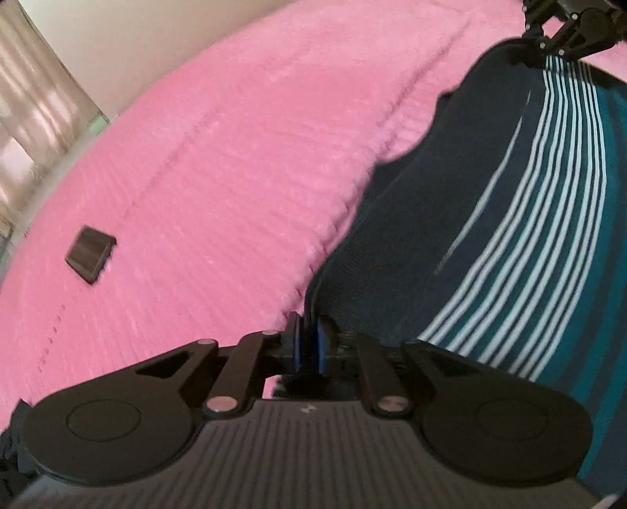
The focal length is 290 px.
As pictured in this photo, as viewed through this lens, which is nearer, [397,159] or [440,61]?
[397,159]

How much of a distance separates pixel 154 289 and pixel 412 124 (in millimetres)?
355

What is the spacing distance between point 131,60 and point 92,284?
954 millimetres

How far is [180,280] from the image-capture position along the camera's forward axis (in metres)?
0.295

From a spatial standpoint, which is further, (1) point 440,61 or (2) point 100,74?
(2) point 100,74

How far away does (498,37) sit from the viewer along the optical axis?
15.77 inches

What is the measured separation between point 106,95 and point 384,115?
1076 mm

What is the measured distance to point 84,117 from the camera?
1.234 metres

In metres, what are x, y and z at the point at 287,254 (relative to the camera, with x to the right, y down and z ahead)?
(-0.018, 0.001, 0.258)

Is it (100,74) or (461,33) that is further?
(100,74)

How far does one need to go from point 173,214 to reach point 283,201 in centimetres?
18.4

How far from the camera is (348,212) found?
262 millimetres

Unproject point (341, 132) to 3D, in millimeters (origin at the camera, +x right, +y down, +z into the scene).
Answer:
(40, -149, 340)

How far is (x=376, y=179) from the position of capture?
0.894 feet

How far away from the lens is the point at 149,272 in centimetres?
32.8

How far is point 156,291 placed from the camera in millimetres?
302

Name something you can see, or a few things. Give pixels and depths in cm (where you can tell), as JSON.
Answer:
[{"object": "small dark square", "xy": [90, 254]}, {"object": "dark striped garment", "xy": [521, 219]}, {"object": "pink ribbed bedspread", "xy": [243, 164], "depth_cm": 38.3}]

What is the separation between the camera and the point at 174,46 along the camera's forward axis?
88.0 cm
